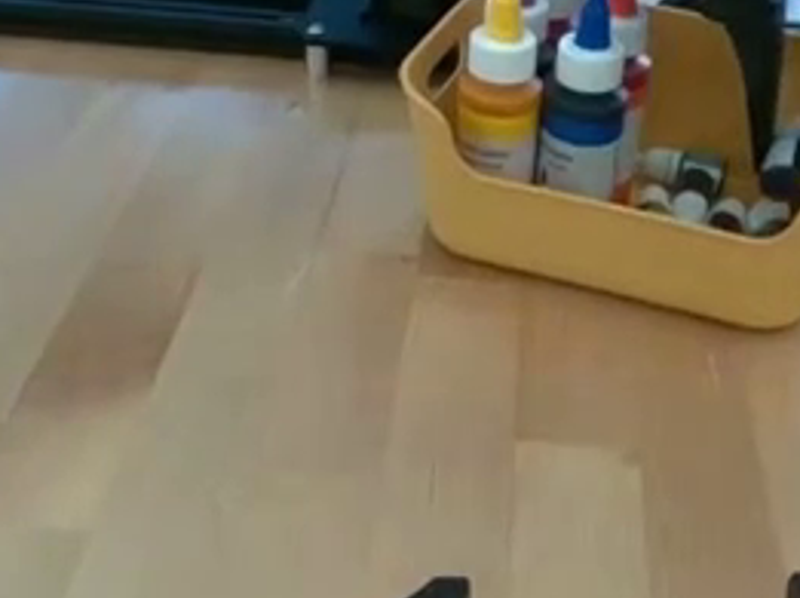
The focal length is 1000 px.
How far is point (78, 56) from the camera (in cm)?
56.7
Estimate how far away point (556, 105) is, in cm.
41.1
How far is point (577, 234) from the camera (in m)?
0.42
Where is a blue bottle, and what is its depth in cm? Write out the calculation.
Position in the image: (583, 111)
Edges: (549, 86), (622, 93)
Size in pixels = sqrt((622 - 549)^2 + (93 - 86)^2) = 73 px
True size: about 3.0 cm
Distance from the camera = focal length * true size / size in pixels = 1000 * 3.0 / 73 = 41.1 cm
